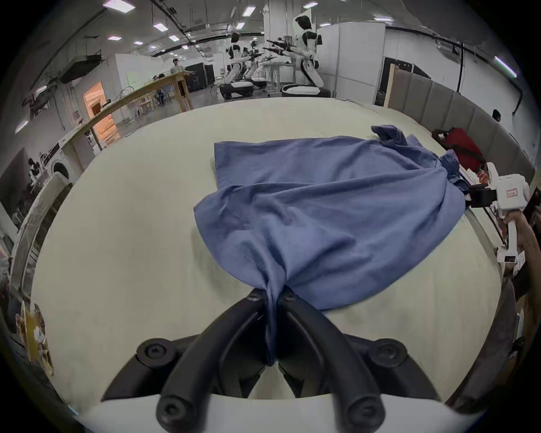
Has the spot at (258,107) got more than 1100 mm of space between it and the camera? no
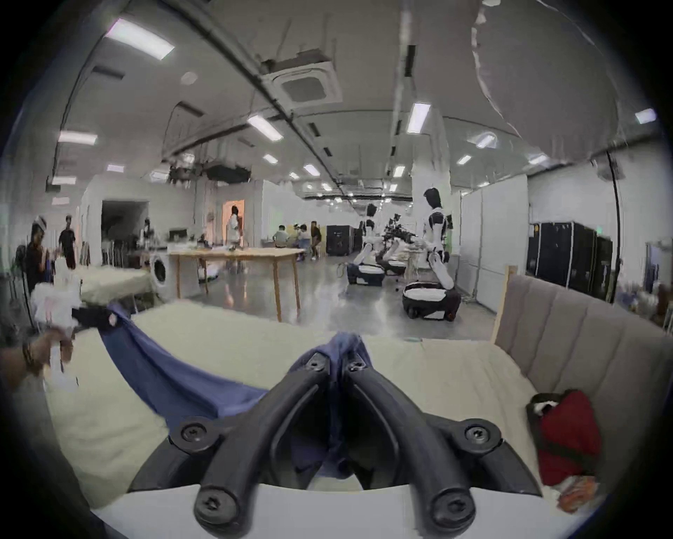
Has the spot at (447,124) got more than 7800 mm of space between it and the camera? no
